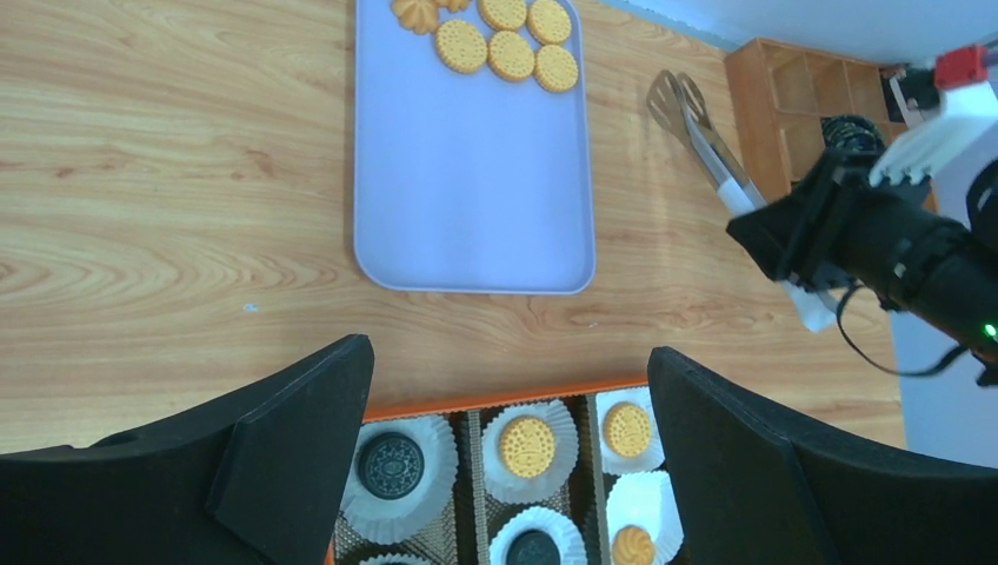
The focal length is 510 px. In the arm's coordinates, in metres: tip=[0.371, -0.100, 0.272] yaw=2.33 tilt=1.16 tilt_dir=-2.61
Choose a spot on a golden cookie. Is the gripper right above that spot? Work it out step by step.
Golden cookie: pixel (529, 436)
Spot straight below the gripper: (352, 382)
Offset right in the image ~ 0.141 m
Offset up in the image ~ -0.039 m
Image right, in the arm's axes = (cos(yaw), sin(yaw)) = (cos(2.33), sin(2.33)) = (-0.688, 0.725)
Image up, in the arm's axes = (-sin(yaw), cos(yaw)) = (-0.725, -0.688)
Move = offset right * image right + offset up * image up = 0.141 * (-0.688, 0.725) + (-0.039) * (-0.725, -0.688) = (-0.069, 0.129) m
New position = tip + move = (0.371, -0.100) + (-0.069, 0.129) = (0.302, 0.029) m
Length of the move = sqrt((-0.069)**2 + 0.129**2) = 0.146 m
Lined up (within 0.02 m)? 0.146 >= 0.02, so no
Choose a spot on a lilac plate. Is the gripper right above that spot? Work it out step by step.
Lilac plate: pixel (472, 175)
Spot straight below the gripper: (352, 382)
Offset right in the image ~ 0.084 m
Offset up in the image ~ 0.179 m
Image right, in the arm's axes = (cos(yaw), sin(yaw)) = (cos(2.33), sin(2.33)) = (-0.688, 0.725)
Image up, in the arm's axes = (-sin(yaw), cos(yaw)) = (-0.725, -0.688)
Move = offset right * image right + offset up * image up = 0.084 * (-0.688, 0.725) + 0.179 * (-0.725, -0.688) = (-0.188, -0.062) m
New position = tip + move = (0.371, -0.100) + (-0.188, -0.062) = (0.183, -0.162) m
Length of the move = sqrt((-0.188)**2 + (-0.062)**2) = 0.198 m
Lined up (within 0.02 m)? 0.198 >= 0.02, so no
